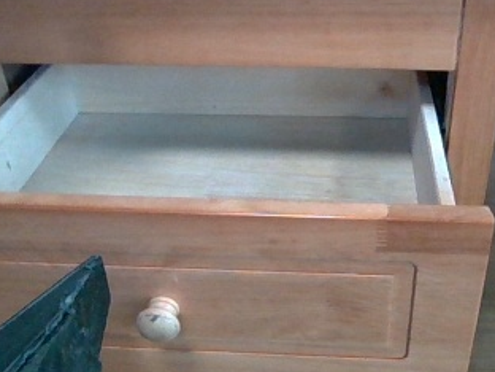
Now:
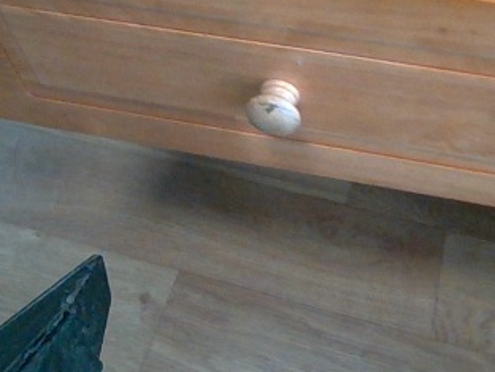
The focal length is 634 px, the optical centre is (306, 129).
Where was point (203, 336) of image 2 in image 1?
out of view
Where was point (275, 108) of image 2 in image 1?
[158, 318]
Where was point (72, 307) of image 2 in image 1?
on the gripper
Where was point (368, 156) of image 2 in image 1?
[243, 355]
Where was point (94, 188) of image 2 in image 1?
out of view
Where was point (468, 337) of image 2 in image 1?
out of view
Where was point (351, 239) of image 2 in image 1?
out of view
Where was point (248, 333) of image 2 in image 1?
out of view
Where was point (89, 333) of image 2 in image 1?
on the gripper
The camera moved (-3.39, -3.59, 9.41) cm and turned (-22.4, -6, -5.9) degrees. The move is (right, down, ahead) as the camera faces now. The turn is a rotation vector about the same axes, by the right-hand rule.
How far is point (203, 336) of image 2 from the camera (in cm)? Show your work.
Match in image 1: out of view, so can't triangulate
Depth ~ 56.6 cm
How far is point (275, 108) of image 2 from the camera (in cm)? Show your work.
Match in image 1: (158, 318)
Lens distortion: small
Corrected for the turn = (158, 318) rotated by (22.4, 6, 5.9) degrees = (226, 52)
Disparity in y = 52 - 108 = -56 px
Pixels from centre = 52 - 129 = -77 px
Depth = (focal length * move down - pixels from centre * move ahead) / disparity = (634 * (-3.59) - (-77) * 9.41) / (-56) = (-2276.06 - (-724.57)) / (-56) = -1551.49 / (-56) = 27.7 cm
